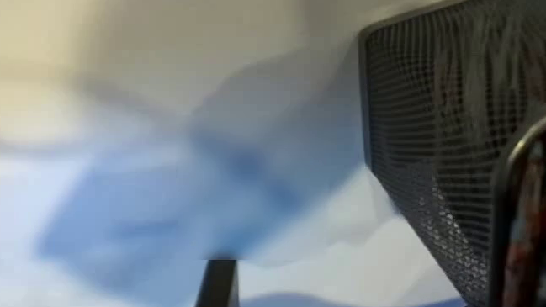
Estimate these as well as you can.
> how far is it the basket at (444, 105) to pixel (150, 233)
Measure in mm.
Approx. 123 millimeters
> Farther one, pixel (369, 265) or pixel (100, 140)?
Pixel (369, 265)
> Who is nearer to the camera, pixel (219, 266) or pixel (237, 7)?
Pixel (219, 266)
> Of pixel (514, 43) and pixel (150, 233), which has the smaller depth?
Pixel (514, 43)
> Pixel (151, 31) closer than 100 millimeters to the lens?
No
